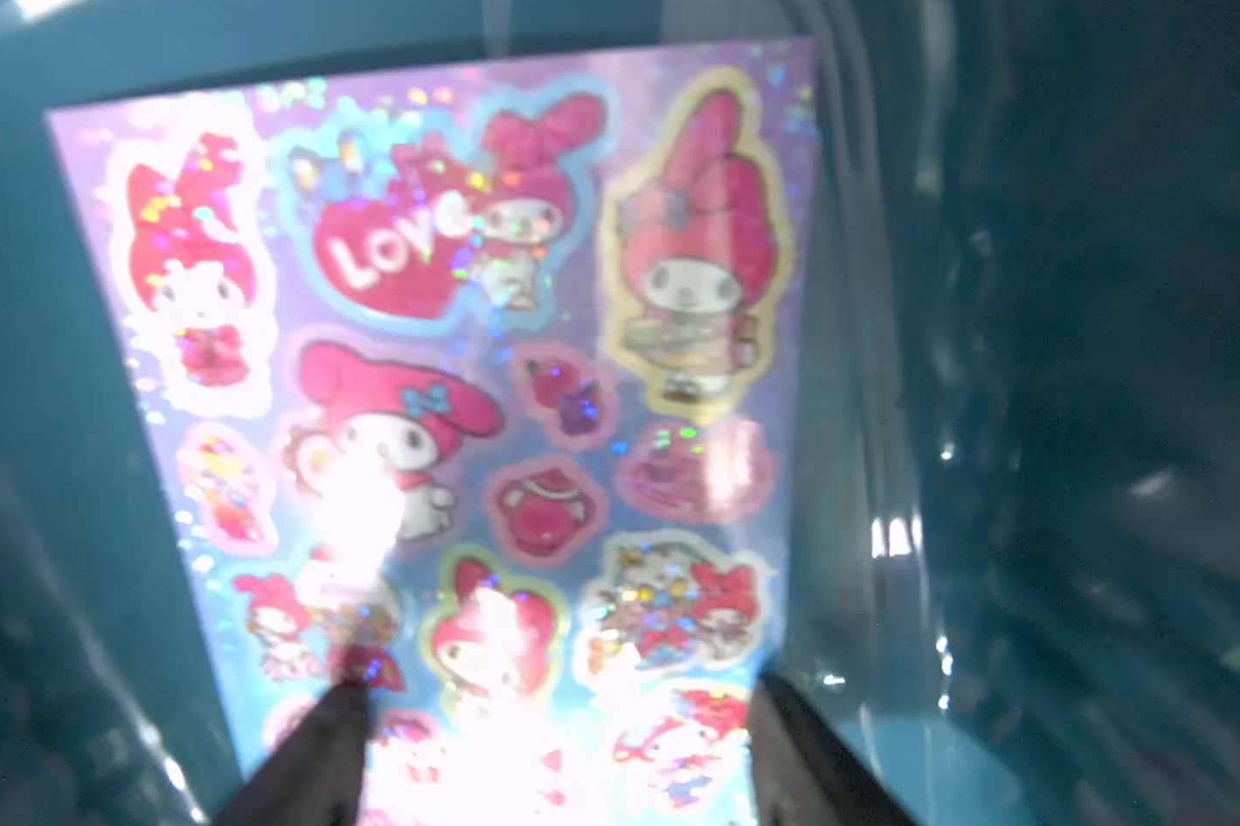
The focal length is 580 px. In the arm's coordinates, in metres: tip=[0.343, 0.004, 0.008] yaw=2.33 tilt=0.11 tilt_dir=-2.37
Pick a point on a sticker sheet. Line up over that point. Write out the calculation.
Sticker sheet: at (452, 285)
Going straight down, the gripper lands at: (548, 712)
Gap right in the image ≈ -0.012 m
Gap up in the image ≈ 0.066 m
Image right, in the arm's axes = (cos(yaw), sin(yaw)) = (cos(2.33), sin(2.33)) = (-0.688, 0.725)
Image up, in the arm's axes = (-sin(yaw), cos(yaw)) = (-0.725, -0.688)
Move = gap right * image right + gap up * image up = -0.012 * (-0.688, 0.725) + 0.066 * (-0.725, -0.688) = (-0.040, -0.054) m
Goal = tip + move = (0.343, 0.004) + (-0.040, -0.054) = (0.303, -0.050) m
Length of the move = sqrt((-0.040)^2 + (-0.054)^2) = 0.067 m
Lined up before moving (within 0.02 m)? 0.067 >= 0.02, so no
